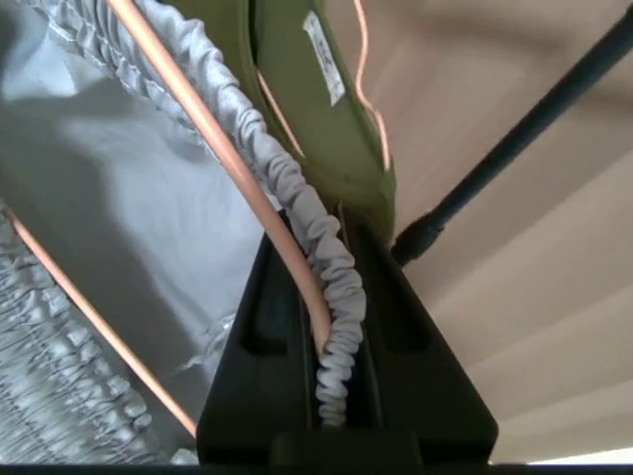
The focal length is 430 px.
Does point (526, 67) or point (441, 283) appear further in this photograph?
point (441, 283)

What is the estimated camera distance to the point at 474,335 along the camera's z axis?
2.881 feet

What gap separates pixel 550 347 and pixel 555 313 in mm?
121

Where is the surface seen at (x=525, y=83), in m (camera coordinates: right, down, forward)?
(0.239, -0.177, 0.506)

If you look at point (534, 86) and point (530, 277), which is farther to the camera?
point (530, 277)

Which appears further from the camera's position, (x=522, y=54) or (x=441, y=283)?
(x=441, y=283)

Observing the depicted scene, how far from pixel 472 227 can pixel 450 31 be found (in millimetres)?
290

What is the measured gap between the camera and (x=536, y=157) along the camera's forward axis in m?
0.556

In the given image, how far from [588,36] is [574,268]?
1.170 ft

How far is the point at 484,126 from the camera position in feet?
1.822

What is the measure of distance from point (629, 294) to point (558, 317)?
113mm

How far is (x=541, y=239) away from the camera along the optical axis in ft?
2.123

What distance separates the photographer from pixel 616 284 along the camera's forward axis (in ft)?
2.250

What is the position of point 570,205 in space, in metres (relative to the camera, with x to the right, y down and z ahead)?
(0.338, -0.043, 0.592)

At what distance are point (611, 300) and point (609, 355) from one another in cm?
18.5

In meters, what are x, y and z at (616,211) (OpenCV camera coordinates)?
(0.396, -0.034, 0.588)

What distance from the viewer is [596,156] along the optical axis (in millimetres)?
535

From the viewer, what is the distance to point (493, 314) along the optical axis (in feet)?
2.657

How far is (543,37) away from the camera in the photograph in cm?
46.8

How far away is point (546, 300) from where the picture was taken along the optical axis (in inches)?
29.36

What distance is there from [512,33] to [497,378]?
76.8 centimetres
